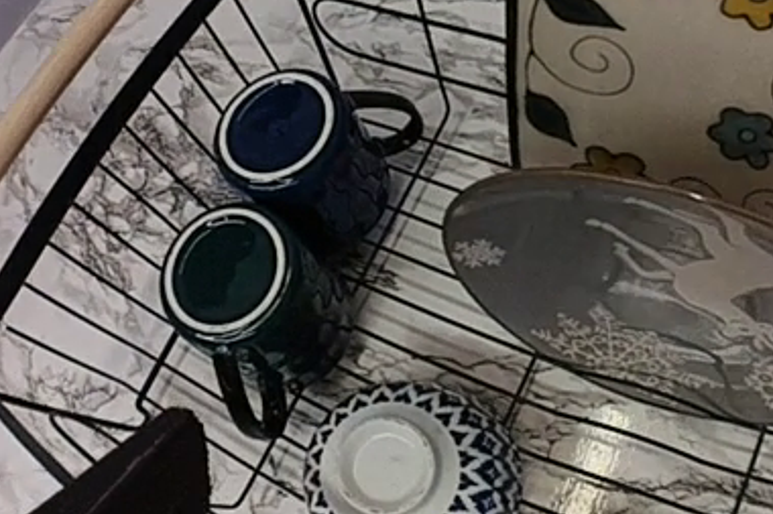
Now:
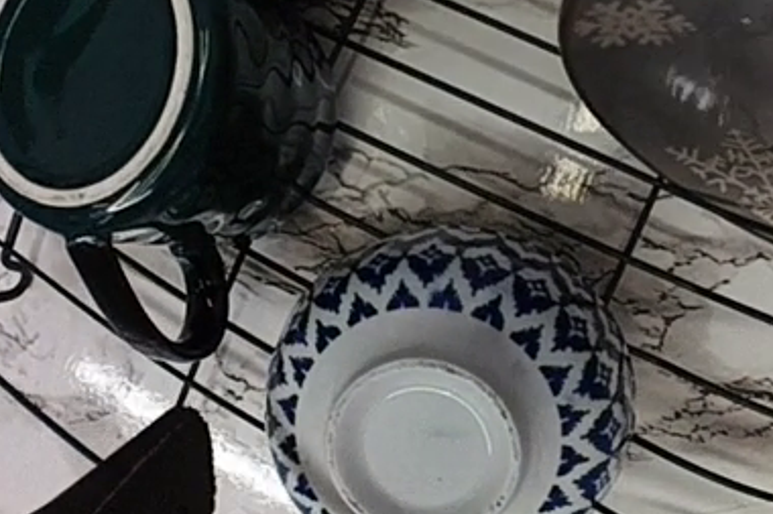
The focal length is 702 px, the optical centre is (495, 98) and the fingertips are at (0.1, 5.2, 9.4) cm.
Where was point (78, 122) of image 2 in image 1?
[224, 296]
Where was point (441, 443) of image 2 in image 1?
[395, 464]
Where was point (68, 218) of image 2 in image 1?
[216, 338]
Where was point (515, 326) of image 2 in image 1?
[438, 411]
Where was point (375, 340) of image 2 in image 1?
[365, 414]
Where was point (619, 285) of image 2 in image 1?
[518, 418]
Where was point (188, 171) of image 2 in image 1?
[276, 322]
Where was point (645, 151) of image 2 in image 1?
[522, 334]
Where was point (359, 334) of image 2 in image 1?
[357, 414]
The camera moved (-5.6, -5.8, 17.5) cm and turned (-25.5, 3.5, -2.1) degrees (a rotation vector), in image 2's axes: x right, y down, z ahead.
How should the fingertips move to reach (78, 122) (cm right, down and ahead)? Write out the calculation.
Same point in image 1: (224, 296)
Lens distortion: too large to triangulate
Estimated depth ≈ 14.4 cm
Right of the camera ≈ -9.7 cm
Down from the camera ≈ 0.6 cm
From the fingertips = (right, down, depth) − fingertips = (-9.7, 0.6, 14.4) − (0.1, 5.2, 9.4) = (-9.8, -4.6, 5.0) cm
If I closed now, would that point be between the fingertips? no
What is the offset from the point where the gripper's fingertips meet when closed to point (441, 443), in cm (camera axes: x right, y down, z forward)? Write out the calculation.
Same point in image 1: (395, 464)
Lens distortion: too large to triangulate
Estimated depth ≈ 15.3 cm
Right of the camera ≈ -1.3 cm
Down from the camera ≈ 8.2 cm
From the fingertips = (right, down, depth) − fingertips = (-1.3, 8.2, 15.3) − (0.1, 5.2, 9.4) = (-1.4, 3.0, 5.9) cm
If I closed now, would that point be between the fingertips? no
